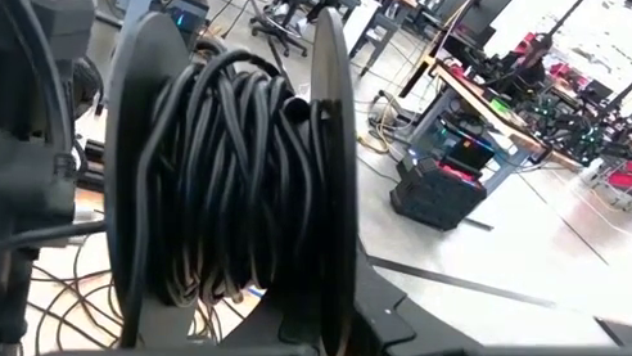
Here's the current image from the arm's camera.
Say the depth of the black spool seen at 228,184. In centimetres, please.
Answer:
8.8 cm
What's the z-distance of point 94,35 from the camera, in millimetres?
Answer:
2539 mm
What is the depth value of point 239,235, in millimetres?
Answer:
89 mm
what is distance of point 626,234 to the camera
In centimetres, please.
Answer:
516.8 cm
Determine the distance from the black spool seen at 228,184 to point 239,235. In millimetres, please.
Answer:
11 mm
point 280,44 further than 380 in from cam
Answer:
no
